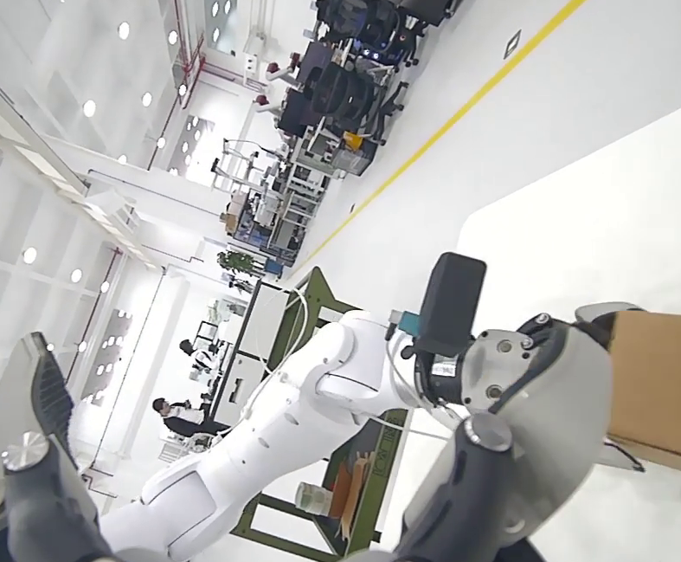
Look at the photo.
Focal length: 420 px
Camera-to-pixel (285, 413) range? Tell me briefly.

From where the picture was taken, pixel (285, 413) is about 0.40 metres away.

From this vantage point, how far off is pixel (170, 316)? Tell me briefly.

The camera is separated from pixel (170, 316) by 6.04 metres.

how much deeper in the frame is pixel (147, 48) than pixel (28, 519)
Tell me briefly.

Measured from the camera, pixel (147, 48) sits behind pixel (28, 519) by 5.74 metres.

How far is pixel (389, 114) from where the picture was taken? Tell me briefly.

The camera is separated from pixel (389, 114) by 3.69 metres.

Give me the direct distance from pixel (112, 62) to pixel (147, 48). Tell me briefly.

The distance of pixel (112, 62) from pixel (147, 48) is about 0.81 metres.

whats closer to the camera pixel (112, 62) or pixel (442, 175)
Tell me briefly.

Of pixel (112, 62) and pixel (442, 175), the shallower in depth is pixel (442, 175).

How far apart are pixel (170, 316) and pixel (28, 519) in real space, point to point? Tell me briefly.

The actual distance between pixel (170, 316) and pixel (28, 519) is close to 6.54 metres.

